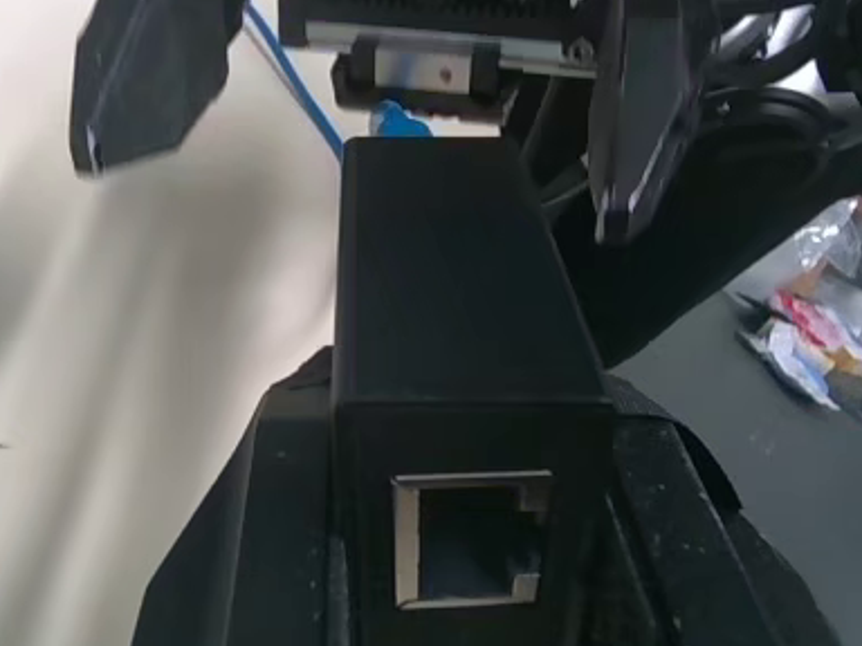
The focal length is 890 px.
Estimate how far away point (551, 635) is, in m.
0.072
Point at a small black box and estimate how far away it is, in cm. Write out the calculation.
Pixel: (474, 416)
Edges: (335, 486), (607, 486)
Apparent size = 607 - 335 = 272 px
True size ~ 2.1 cm
Depth = focal length * true size / apparent size = 890 * 2.1 / 272 = 6.9 cm
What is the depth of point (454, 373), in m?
0.067
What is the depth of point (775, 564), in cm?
6.3
